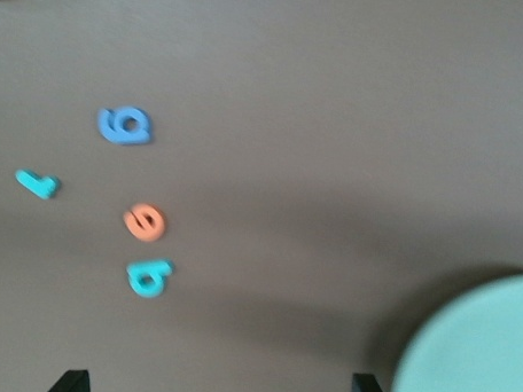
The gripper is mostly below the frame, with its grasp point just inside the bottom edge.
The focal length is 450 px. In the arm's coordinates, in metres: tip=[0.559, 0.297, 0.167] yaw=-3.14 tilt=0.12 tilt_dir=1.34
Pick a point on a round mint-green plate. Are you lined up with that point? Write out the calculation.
Round mint-green plate: at (509, 371)
Going straight down, the gripper lands at: (243, 248)
Error right in the picture ≈ 0.208 m
Error up in the picture ≈ -0.101 m
Picture right, in the arm's axes = (cos(yaw), sin(yaw)) = (cos(-3.14), sin(-3.14)) = (-1.000, -0.002)
Picture up, in the arm's axes = (-sin(yaw), cos(yaw)) = (0.002, -1.000)
Move = error right × picture right + error up × picture up = 0.208 × (-1.000, -0.002) + (-0.101) × (0.002, -1.000) = (-0.208, 0.101) m
New position = tip + move = (0.559, 0.297) + (-0.208, 0.101) = (0.351, 0.398) m
Distance to move = √((-0.208)² + 0.101²) = 0.231 m
Lined up (within 0.02 m)? 0.231 ≥ 0.02, so no
